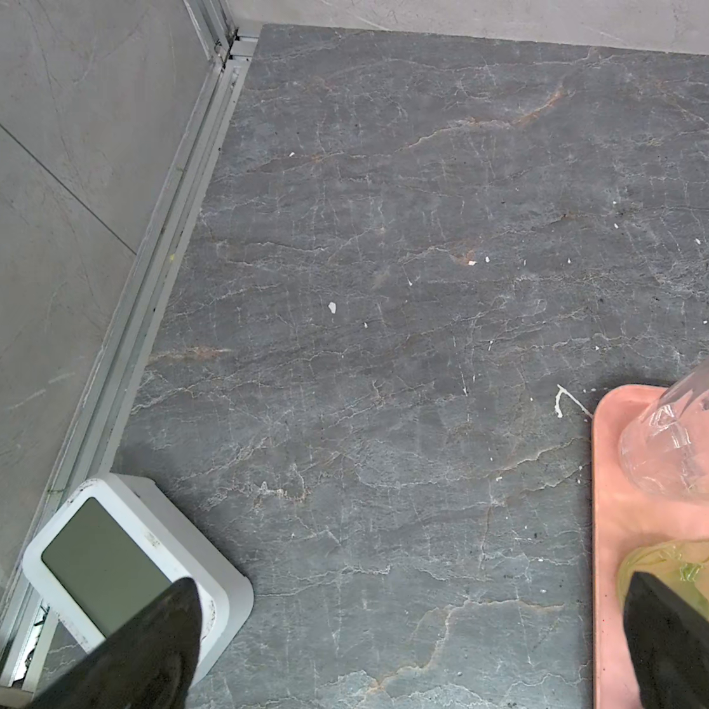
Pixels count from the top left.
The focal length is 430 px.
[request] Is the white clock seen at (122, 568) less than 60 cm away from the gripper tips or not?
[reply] Yes.
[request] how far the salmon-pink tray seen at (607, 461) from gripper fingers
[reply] Approximately 27.1 cm.
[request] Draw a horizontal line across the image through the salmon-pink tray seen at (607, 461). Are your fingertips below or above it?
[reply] Below.
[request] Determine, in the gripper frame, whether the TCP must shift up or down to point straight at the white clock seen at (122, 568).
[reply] Down.
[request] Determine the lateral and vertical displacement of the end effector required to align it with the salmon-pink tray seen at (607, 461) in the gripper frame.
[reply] Right by 14.8 cm, down by 11.9 cm.
